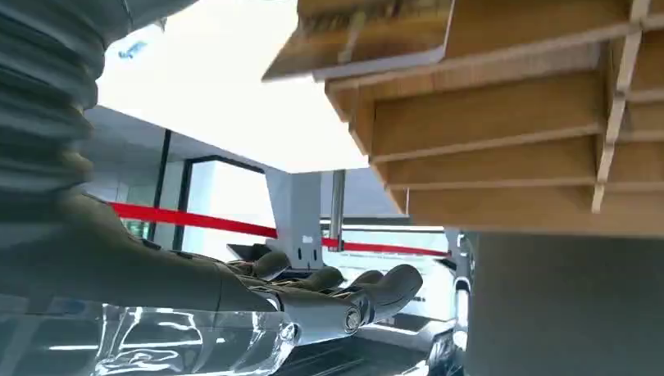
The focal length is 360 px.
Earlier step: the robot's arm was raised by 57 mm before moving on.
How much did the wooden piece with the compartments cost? Can't tell from the photo.
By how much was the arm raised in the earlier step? 57 mm.
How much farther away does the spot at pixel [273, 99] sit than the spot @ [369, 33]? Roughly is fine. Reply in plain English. The difference in camera distance, the spot at pixel [273, 99] minus the spot @ [369, 33], is 28 cm.
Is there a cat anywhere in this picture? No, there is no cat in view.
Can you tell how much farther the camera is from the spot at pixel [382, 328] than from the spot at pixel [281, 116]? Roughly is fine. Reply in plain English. With the spot at pixel [281, 116] set to zero depth, the spot at pixel [382, 328] sits at 583 cm.
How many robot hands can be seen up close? One.
